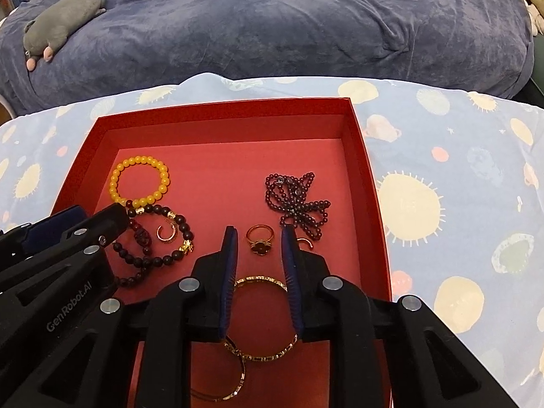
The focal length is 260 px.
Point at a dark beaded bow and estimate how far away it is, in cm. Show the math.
Location: (286, 192)
Edges: (270, 207), (329, 206)
Span in the image = sqrt((329 - 270)^2 + (207 - 206)^2) = 59 px
Real span ≈ 4.5 cm
Distance = focal length * real span / span in the image = 260 * 4.5 / 59 = 19.8 cm
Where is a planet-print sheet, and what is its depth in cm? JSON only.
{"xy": [462, 222], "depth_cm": 16.7}
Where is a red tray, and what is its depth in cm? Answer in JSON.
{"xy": [220, 152], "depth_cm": 23.9}
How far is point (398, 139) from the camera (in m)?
0.23
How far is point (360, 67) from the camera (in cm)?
66.3
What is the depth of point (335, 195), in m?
0.20
